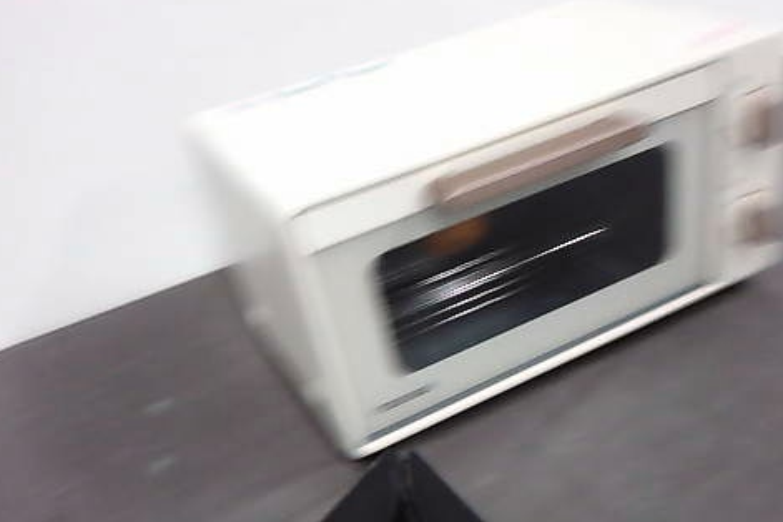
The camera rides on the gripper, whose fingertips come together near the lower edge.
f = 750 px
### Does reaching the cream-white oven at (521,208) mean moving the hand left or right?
right

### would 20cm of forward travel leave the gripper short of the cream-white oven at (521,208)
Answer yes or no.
yes

